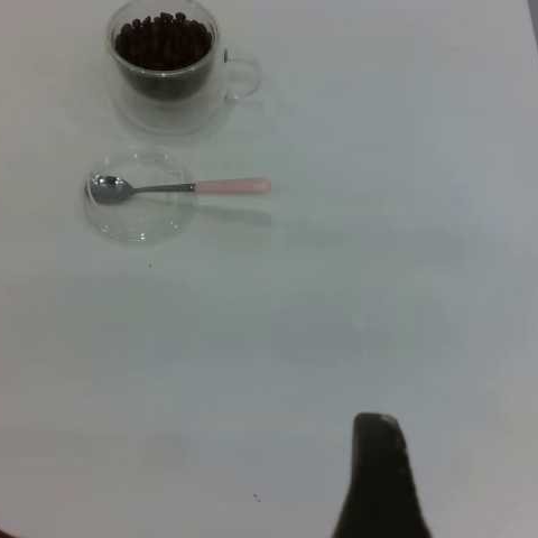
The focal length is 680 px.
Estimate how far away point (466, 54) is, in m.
0.638
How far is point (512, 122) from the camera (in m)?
0.602
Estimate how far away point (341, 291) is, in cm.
51.4
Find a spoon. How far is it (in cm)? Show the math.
Position in the image: (110, 189)
Endpoints: (90, 189), (269, 189)
Size in the image = 269 - 90 = 179 px
True size: about 14.2 cm
Depth = focal length * true size / size in the image = 680 * 14.2 / 179 = 53.9 cm
